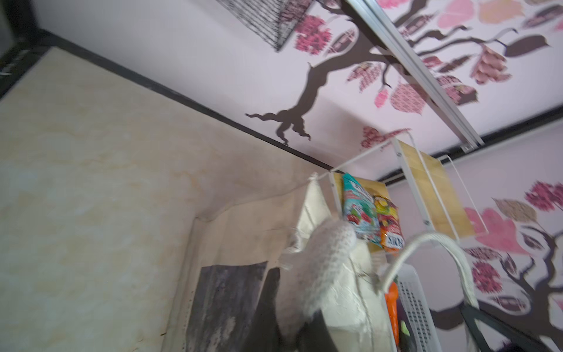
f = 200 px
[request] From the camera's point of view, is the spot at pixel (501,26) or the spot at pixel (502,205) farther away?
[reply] The spot at pixel (502,205).
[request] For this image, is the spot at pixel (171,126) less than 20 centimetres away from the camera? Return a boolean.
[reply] False
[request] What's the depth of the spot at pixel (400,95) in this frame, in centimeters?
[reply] 58.1 centimetres.
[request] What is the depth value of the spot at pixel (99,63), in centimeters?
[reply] 43.2 centimetres.
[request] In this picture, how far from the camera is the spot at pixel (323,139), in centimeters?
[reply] 73.9 centimetres.
